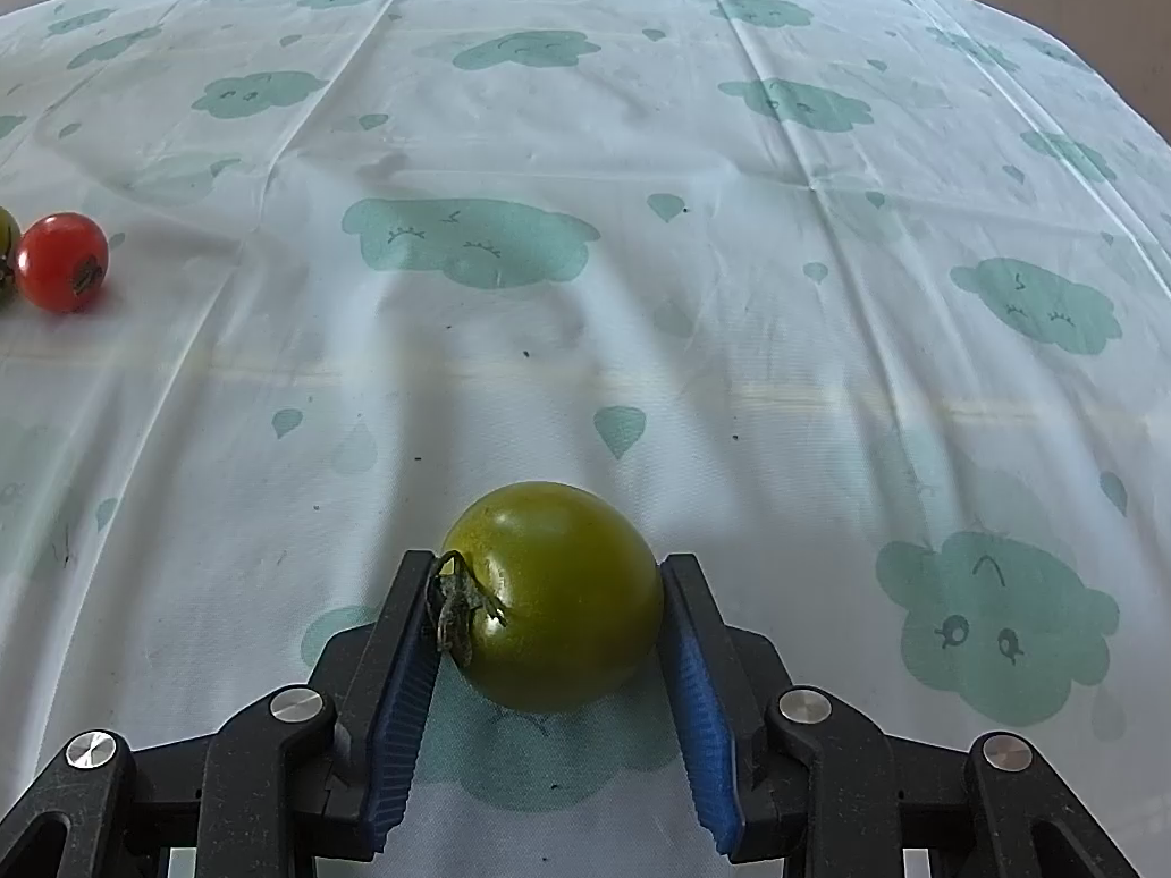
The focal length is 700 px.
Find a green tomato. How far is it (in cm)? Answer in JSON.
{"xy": [552, 584], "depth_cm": 9.6}
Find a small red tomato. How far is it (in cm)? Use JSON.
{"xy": [60, 261], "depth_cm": 16.4}
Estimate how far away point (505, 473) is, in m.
0.145
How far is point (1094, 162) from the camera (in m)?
0.258
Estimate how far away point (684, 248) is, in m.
0.193
